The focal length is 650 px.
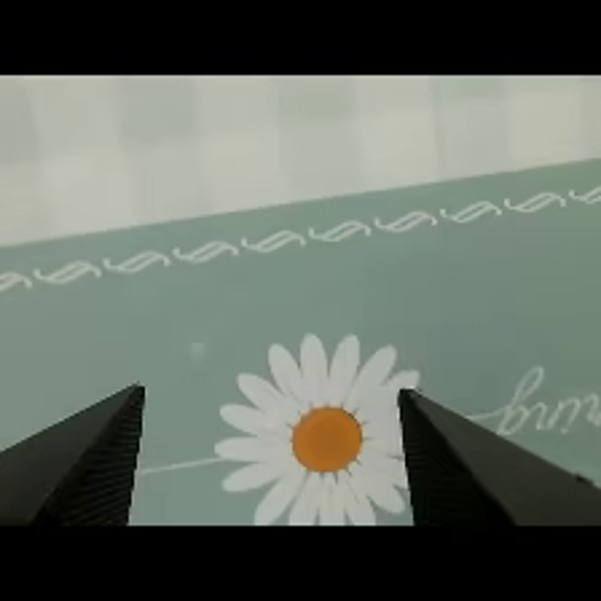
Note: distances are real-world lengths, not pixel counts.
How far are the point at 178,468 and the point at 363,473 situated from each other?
0.10 meters

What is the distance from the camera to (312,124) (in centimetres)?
32.2

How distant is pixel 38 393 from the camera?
325 mm

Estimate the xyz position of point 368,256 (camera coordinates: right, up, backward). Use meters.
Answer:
(0.046, 0.028, -0.334)

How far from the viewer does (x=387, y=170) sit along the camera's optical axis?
12.91 inches

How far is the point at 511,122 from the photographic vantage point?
1.083ft

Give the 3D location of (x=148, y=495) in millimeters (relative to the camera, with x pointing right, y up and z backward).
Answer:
(-68, -96, -336)

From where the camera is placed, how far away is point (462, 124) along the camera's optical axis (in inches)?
12.91

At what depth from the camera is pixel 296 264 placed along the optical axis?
0.33 m

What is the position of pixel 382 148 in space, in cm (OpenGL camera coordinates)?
(5.2, 8.2, -32.6)

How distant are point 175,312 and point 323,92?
132 millimetres

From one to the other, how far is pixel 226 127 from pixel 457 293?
0.15m

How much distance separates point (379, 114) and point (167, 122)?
0.10m

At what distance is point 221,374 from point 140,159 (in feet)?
0.38

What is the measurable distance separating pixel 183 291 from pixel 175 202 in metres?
0.04

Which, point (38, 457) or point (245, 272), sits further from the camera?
point (245, 272)

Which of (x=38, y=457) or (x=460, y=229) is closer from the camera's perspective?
(x=38, y=457)

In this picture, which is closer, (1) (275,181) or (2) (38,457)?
(2) (38,457)

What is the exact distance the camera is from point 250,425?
1.107ft

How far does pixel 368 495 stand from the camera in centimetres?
35.0

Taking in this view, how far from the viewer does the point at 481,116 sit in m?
0.33
